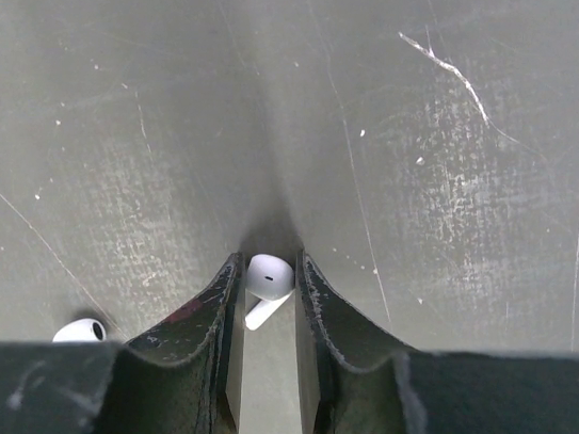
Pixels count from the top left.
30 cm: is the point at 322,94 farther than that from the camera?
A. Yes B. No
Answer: B. No
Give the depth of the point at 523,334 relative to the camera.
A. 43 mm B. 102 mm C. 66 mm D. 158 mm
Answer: D. 158 mm
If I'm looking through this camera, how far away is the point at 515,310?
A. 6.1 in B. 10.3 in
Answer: A. 6.1 in
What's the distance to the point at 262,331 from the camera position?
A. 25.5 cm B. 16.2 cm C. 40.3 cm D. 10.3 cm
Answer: B. 16.2 cm
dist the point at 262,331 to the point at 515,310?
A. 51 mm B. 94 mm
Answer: B. 94 mm
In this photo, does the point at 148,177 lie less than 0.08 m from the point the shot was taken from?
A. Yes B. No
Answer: B. No
